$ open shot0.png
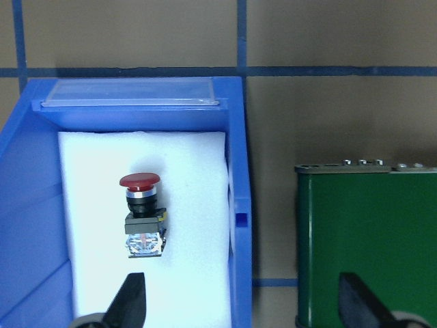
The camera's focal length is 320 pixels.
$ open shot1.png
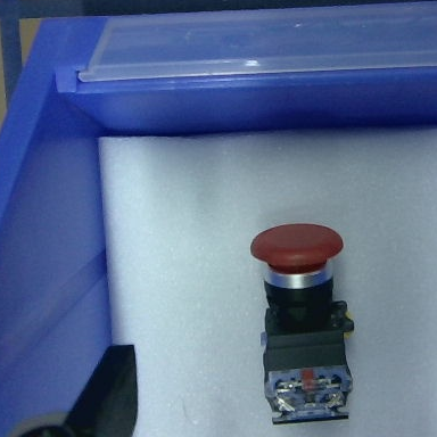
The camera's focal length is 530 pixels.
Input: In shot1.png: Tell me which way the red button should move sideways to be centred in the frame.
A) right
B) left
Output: B
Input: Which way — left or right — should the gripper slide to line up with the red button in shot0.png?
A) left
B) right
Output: A
